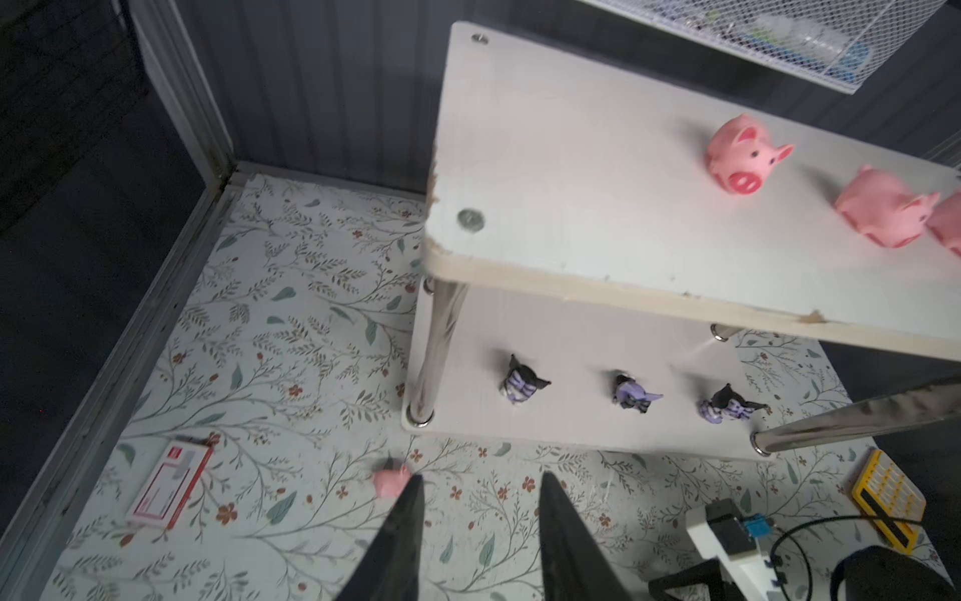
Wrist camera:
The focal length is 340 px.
- the red-and-white card how wide
Report lengths in millimeters. A rough figure will do.
- roughly 44 mm
- depth from camera for the pig
Report lengths in millimeters. A rough figure will do.
- roughly 384 mm
- Tell me the distance from the viewpoint to the red-and-white card. Report lengths in millimeters. A rough figure will do.
- roughly 339 mm
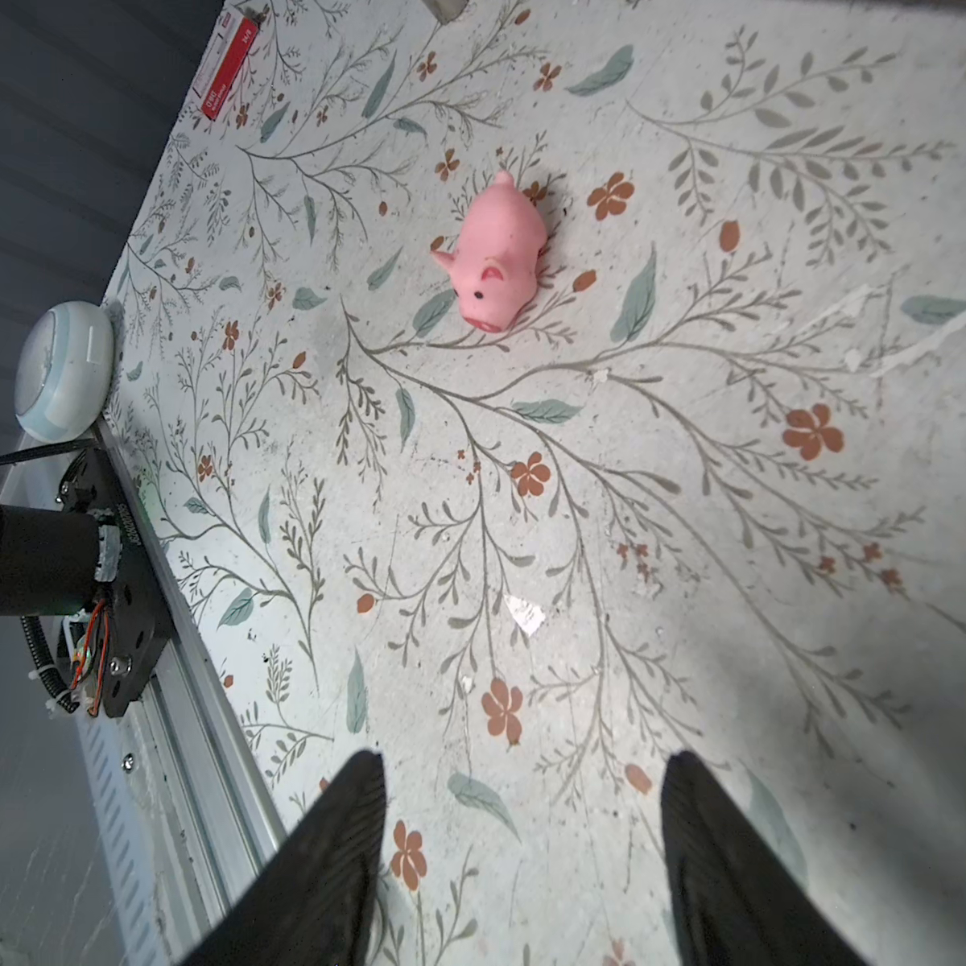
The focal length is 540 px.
- the floor pig how wide
Report lengths in millimeters. A rough figure will do.
- roughly 42 mm
- depth from camera for the floor pig
Report lengths in millimeters. A rough figure will do.
- roughly 186 mm
